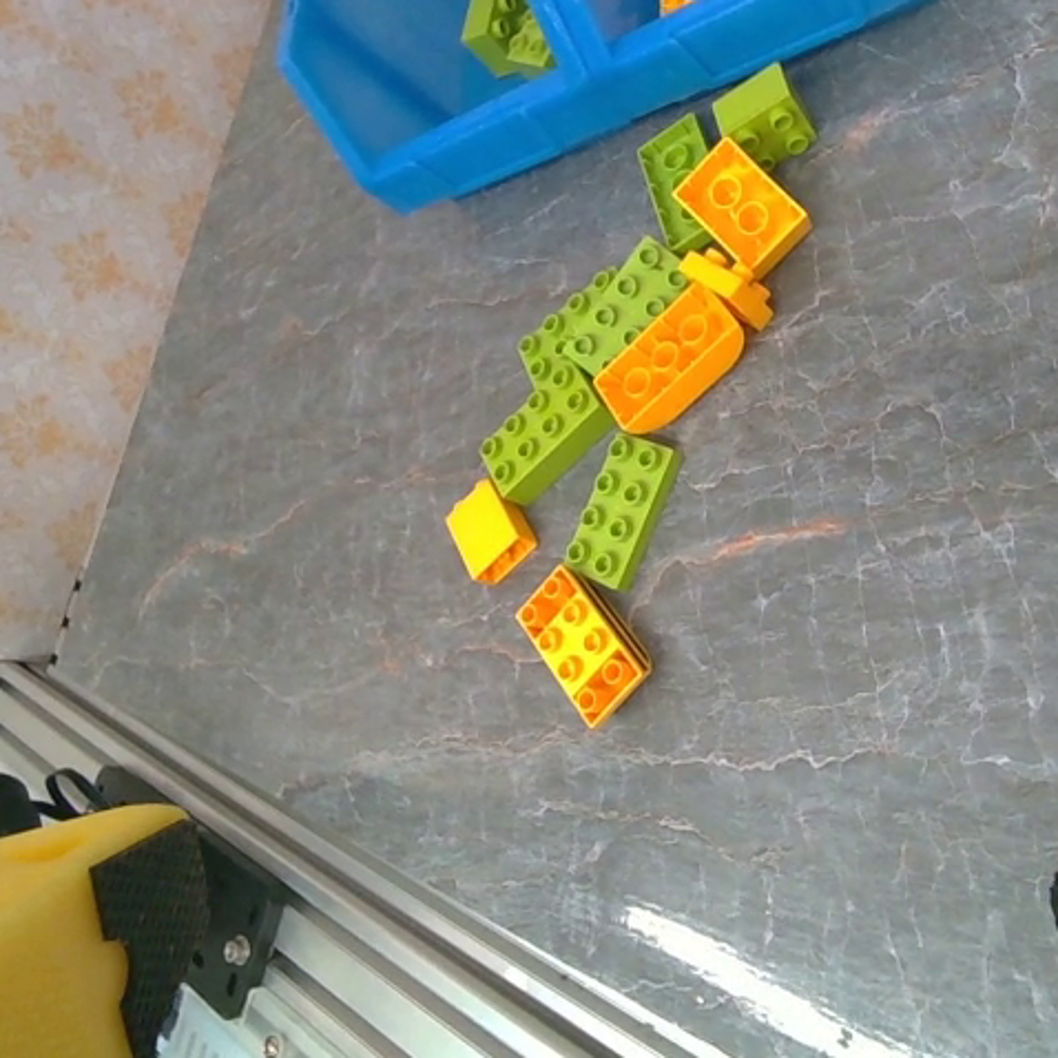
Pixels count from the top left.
camera-to-orange lego located at (731, 195) distance: 353 mm
direct distance the orange lego located at (731, 195)–the blue bin located at (465, 118): 150 mm
the orange lego located at (731, 195) est. width: 31 mm
the orange lego located at (731, 195) len: 51 mm
